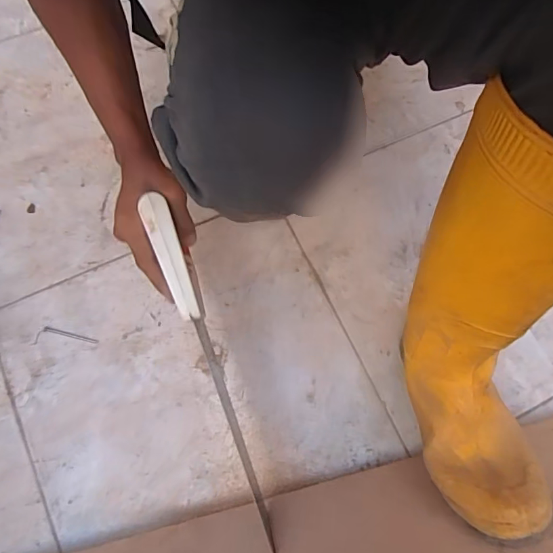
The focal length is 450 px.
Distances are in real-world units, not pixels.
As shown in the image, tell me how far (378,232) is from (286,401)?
26.3cm

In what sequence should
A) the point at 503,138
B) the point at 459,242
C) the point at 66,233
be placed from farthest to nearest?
the point at 66,233 → the point at 459,242 → the point at 503,138

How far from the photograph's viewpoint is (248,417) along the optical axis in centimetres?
54.4

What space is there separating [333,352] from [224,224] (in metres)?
0.220

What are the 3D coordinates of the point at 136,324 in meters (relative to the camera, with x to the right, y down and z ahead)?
(-0.177, 0.061, 0.571)

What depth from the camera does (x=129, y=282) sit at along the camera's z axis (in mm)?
584

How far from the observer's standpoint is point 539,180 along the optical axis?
25.3 cm

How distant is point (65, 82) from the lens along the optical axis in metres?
0.668

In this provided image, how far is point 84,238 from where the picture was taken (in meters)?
0.603

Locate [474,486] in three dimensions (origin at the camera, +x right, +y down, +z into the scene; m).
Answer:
(0.177, 0.187, 0.404)

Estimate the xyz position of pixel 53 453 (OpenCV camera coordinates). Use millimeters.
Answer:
(-260, 206, 527)

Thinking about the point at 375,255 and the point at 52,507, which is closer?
the point at 52,507

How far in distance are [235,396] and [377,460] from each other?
0.184 m

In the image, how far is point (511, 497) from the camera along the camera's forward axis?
1.257ft

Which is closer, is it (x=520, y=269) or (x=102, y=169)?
(x=520, y=269)

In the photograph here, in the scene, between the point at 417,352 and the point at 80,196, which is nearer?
the point at 417,352

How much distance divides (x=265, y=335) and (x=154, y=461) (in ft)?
0.646

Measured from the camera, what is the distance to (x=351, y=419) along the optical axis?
21.63 inches

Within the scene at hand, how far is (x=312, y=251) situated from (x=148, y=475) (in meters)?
0.341

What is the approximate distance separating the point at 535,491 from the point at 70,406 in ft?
1.629

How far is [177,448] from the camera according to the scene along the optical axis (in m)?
0.531

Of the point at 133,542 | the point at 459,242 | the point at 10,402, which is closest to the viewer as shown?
the point at 459,242

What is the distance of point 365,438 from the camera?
0.541 meters
